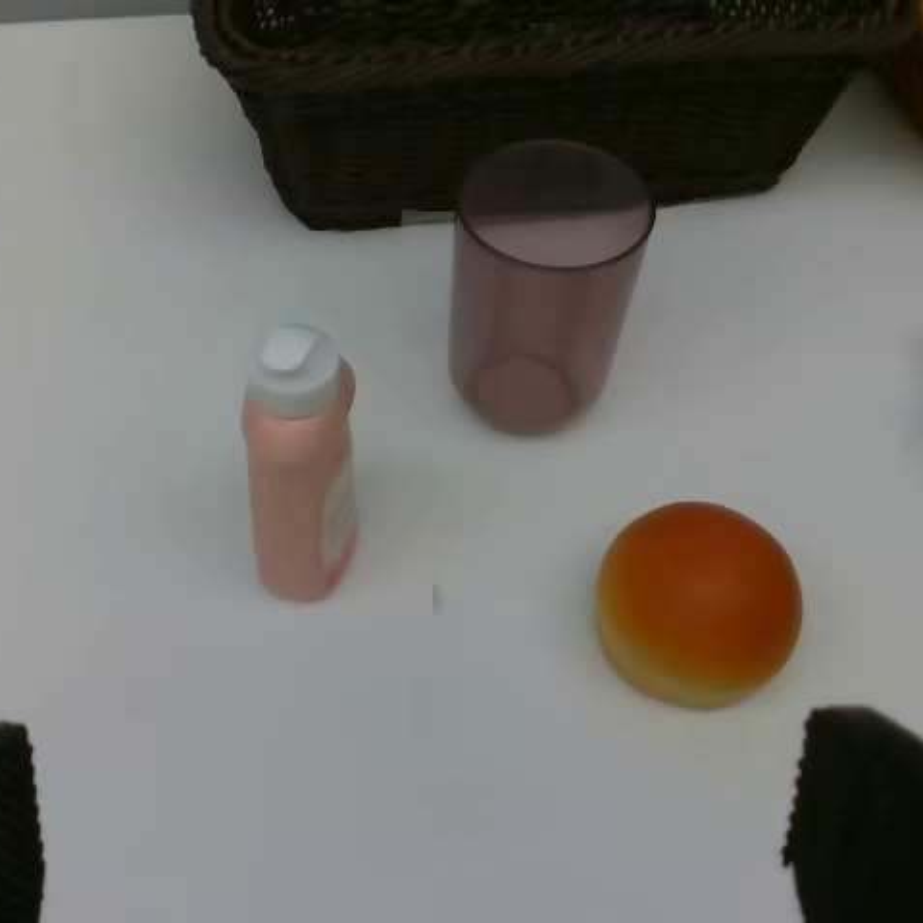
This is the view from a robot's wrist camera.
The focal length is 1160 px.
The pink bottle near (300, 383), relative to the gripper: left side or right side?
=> left
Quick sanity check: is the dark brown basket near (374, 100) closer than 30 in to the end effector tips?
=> yes
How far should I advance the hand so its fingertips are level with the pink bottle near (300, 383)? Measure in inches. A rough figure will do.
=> 8 in
